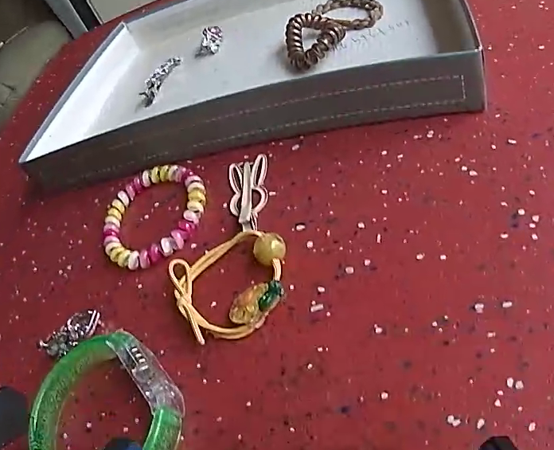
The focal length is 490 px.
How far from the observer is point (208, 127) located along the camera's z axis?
263 millimetres

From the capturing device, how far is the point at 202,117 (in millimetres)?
258

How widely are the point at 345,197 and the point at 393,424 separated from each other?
107 millimetres

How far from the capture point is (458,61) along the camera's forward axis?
21.1 centimetres

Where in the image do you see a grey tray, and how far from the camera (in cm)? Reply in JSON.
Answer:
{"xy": [290, 111], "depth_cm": 24.9}

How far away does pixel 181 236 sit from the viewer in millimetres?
235

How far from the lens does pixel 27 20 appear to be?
121.3cm

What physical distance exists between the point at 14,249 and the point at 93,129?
115 mm

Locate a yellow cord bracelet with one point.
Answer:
(234, 290)

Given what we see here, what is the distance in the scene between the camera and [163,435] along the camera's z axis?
160mm

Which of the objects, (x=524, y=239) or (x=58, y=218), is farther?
(x=58, y=218)

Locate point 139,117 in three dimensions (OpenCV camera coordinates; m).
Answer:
(-0.099, -0.080, 0.343)

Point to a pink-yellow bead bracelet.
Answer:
(154, 218)

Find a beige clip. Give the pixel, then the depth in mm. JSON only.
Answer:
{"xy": [250, 186], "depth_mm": 245}

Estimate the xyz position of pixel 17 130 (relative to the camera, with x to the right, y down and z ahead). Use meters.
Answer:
(-0.275, -0.111, 0.465)

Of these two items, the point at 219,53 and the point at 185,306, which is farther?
the point at 219,53

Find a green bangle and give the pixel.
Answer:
(107, 409)

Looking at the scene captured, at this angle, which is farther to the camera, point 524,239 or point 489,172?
point 489,172

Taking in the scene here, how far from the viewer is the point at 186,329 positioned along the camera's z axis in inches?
7.99

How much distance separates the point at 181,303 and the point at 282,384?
0.057m

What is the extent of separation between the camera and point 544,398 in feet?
0.438

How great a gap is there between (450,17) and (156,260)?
24.2cm
